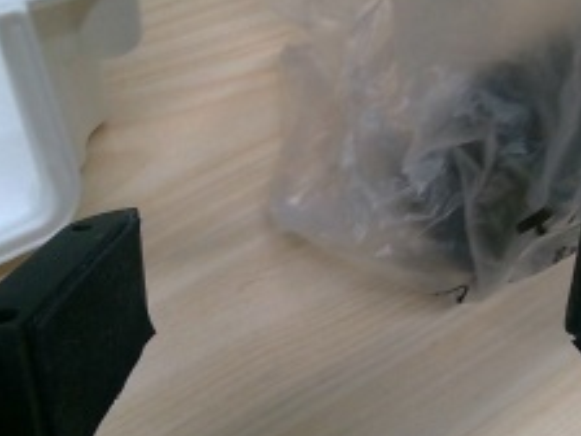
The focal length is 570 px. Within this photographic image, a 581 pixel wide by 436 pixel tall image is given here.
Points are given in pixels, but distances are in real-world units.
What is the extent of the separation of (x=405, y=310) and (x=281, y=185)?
0.06 meters

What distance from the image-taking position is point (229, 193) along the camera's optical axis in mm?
197

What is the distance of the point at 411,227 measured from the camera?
17.7cm

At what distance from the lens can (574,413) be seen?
0.562 feet

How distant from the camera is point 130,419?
0.512 ft

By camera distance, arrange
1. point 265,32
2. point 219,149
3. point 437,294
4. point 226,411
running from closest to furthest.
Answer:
point 226,411 < point 437,294 < point 219,149 < point 265,32

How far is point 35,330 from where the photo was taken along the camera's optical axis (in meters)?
0.07

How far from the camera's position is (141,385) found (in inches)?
6.35

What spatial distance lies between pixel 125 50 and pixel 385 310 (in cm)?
10.9

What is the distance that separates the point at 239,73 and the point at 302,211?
67 mm

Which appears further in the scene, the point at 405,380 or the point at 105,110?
the point at 105,110

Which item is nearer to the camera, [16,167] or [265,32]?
[16,167]

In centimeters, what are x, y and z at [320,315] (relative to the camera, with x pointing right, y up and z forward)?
(1.0, -3.1, 17.8)

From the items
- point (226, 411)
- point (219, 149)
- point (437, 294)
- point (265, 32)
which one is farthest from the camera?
point (265, 32)

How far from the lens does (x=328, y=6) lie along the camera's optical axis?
0.813ft

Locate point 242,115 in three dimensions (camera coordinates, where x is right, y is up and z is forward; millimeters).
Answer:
(-18, 38, 214)

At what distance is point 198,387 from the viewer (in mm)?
163

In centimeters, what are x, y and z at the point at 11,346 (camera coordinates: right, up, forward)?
(-3.4, -1.6, 6.9)

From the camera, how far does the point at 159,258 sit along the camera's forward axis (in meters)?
0.18

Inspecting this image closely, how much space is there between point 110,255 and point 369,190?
112 millimetres

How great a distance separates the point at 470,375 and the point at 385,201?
0.06 metres

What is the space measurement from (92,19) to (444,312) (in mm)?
134

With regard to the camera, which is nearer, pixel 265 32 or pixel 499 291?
pixel 499 291
